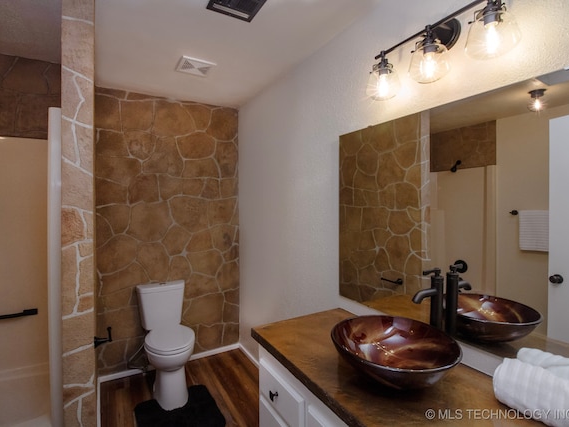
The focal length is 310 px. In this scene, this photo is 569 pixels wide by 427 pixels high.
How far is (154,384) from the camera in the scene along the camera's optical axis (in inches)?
101

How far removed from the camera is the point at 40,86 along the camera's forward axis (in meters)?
2.40

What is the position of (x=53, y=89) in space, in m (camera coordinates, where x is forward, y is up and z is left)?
(2.44, 0.98, 1.83)

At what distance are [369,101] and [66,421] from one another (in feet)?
7.27

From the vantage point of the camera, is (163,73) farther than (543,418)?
Yes

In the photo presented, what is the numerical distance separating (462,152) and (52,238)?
6.46 feet

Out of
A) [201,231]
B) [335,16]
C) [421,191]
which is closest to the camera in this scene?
[421,191]

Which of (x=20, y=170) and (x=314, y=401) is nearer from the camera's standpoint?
(x=314, y=401)

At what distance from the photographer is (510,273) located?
110cm

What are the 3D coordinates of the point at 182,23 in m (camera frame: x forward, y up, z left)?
(1.76, 1.09, 0.59)

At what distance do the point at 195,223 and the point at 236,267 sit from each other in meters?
0.66

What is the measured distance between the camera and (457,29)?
3.96 ft

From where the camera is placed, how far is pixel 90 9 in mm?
1474

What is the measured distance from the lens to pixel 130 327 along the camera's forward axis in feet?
9.29

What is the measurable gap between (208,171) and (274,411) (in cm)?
237

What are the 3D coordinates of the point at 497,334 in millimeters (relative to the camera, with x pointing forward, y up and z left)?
(1063, -423, -744)

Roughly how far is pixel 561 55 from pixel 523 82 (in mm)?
111

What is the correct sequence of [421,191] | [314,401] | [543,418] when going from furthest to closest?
[421,191] > [314,401] > [543,418]

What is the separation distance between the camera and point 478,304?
1210 millimetres

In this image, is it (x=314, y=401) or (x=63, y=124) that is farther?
(x=63, y=124)

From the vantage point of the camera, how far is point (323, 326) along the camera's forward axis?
1.53 meters

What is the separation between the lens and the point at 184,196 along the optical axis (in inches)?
120

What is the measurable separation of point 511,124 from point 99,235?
2953mm
